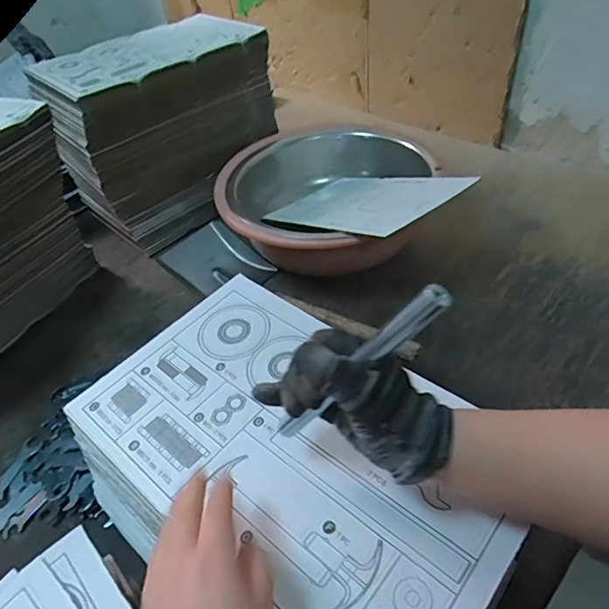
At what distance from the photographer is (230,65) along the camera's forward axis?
0.877m

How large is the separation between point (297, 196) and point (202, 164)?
0.186 meters

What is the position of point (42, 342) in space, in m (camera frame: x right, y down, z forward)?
(-0.416, 0.060, 0.782)

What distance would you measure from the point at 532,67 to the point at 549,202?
0.275m

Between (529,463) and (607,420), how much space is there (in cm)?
5.5

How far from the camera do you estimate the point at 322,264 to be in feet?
2.587

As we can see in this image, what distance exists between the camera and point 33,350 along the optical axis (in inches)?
30.25

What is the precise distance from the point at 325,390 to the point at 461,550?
0.150 meters

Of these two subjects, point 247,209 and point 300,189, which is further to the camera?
point 300,189

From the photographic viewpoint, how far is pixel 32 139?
73.8 centimetres

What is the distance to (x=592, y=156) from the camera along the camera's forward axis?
37.29 inches

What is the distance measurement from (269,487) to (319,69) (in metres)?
1.216

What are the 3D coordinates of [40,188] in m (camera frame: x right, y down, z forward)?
(-0.414, -0.183, 0.771)

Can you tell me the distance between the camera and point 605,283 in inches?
31.53

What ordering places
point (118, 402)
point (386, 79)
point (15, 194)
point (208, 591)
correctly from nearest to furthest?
point (208, 591) → point (118, 402) → point (15, 194) → point (386, 79)

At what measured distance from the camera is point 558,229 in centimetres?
87.3

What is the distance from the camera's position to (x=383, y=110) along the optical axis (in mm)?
1243

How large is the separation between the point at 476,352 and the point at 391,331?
425 millimetres

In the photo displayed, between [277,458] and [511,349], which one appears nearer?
[277,458]

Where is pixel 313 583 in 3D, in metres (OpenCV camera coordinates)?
(0.006, 0.186, 0.329)

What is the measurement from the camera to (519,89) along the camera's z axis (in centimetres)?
100.3

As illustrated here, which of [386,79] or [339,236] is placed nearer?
[339,236]

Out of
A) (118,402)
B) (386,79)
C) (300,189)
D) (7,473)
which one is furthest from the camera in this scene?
(386,79)
